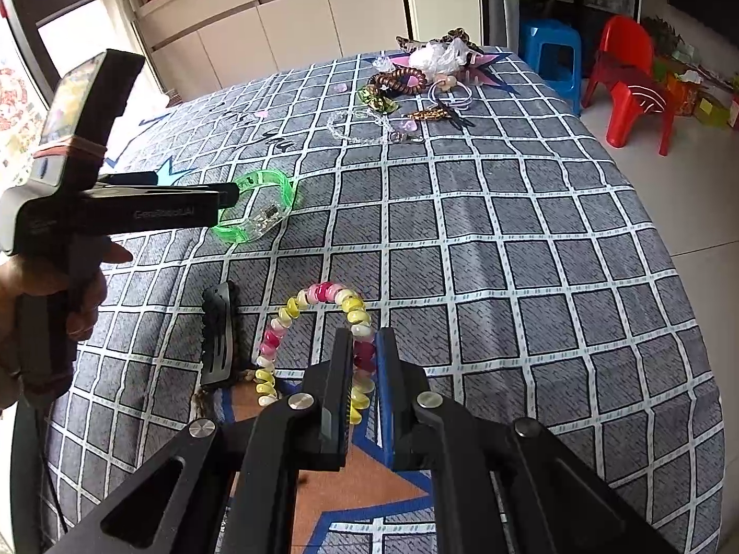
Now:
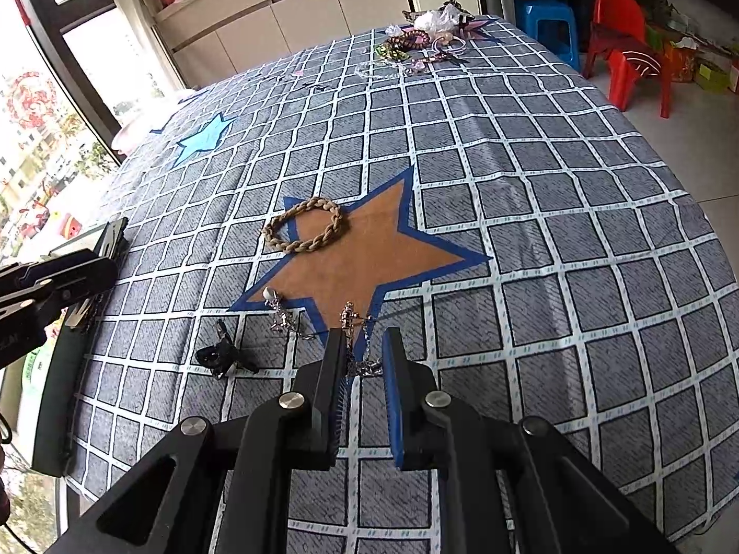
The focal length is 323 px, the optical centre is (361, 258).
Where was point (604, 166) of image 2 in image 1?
[629, 338]
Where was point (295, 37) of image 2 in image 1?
[279, 43]
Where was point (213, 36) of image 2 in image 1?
[194, 36]
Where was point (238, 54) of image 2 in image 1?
[218, 56]
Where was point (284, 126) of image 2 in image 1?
hidden
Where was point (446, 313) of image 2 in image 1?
[396, 550]
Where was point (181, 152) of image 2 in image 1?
hidden
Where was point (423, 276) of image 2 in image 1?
[376, 509]
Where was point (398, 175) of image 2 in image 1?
hidden
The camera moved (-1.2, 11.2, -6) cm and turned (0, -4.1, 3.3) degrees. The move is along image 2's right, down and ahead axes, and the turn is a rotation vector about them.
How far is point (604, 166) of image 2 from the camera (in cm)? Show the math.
Match in image 1: (629, 338)
Lens distortion: too large to triangulate
Depth ≈ 19.1 cm
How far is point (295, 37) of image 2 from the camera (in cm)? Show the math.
Match in image 1: (279, 43)
Lens distortion: too large to triangulate
Depth ≈ 117.7 cm
